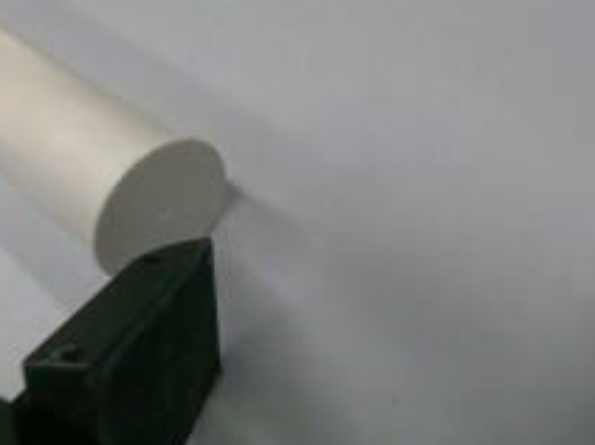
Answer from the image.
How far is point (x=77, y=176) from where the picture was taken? 98 mm or so.
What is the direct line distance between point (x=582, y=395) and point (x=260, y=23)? Close to 105 mm.
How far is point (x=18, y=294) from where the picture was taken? That's 116 mm.
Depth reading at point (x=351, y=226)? I'd say 115 mm.
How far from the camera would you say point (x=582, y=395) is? It's 94 mm away.
